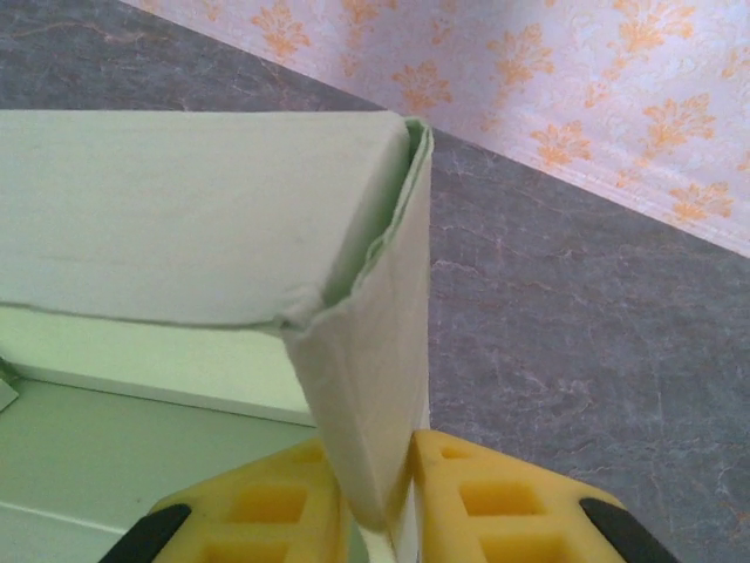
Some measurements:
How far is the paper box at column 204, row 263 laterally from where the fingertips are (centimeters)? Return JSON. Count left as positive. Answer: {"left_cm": 2.2}
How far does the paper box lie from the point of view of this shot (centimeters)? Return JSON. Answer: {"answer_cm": 5.7}
